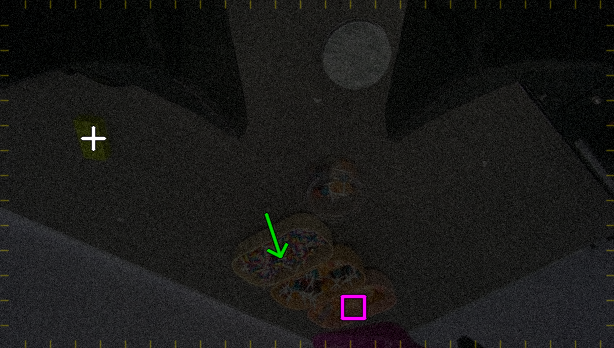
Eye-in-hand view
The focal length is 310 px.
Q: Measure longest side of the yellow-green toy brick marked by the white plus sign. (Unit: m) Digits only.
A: 0.068
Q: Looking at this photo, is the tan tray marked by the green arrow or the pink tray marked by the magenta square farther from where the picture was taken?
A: pink tray
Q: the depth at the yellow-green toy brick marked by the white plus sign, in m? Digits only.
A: 0.437
